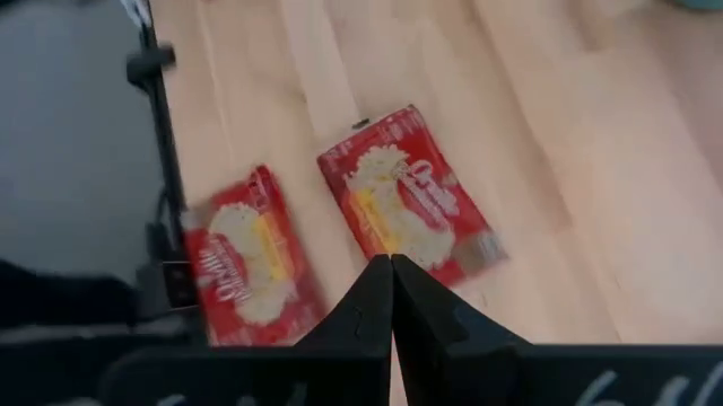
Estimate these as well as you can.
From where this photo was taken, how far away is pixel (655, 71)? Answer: 31.0 cm.
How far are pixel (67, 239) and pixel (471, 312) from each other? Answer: 46.8 cm.
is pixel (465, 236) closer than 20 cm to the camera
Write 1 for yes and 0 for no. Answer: 0
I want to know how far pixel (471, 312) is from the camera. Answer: 6.9 cm.
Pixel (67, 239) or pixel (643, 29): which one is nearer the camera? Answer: Pixel (643, 29).
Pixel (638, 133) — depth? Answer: 30.3 cm.
